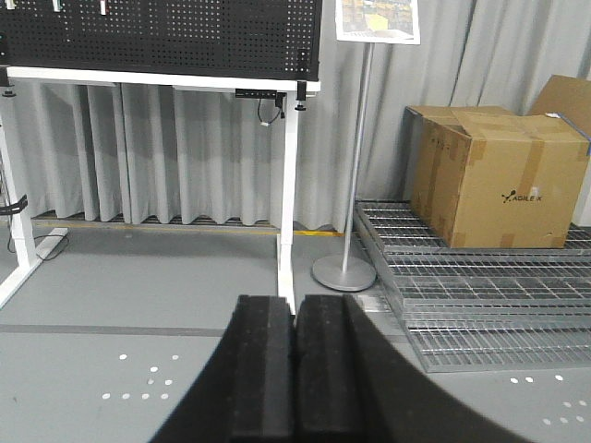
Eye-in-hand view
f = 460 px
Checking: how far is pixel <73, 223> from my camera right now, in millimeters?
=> 2300 mm, roughly.
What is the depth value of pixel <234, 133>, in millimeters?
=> Approximately 2222 mm.
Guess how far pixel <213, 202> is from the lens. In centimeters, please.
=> I'd say 232.9 cm.
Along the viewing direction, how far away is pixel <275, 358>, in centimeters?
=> It's roughly 9.6 cm from the lens.
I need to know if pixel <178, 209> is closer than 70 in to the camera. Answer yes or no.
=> no
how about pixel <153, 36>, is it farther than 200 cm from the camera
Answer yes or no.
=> no
